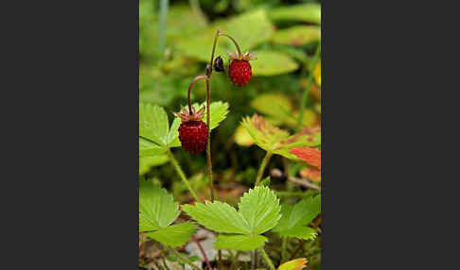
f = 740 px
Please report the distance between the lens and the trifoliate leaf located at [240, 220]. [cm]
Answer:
27.6 cm
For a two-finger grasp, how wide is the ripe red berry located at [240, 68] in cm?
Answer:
0.9 cm
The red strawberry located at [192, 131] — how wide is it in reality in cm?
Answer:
1.1 cm
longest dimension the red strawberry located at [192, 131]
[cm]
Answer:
1.7 cm
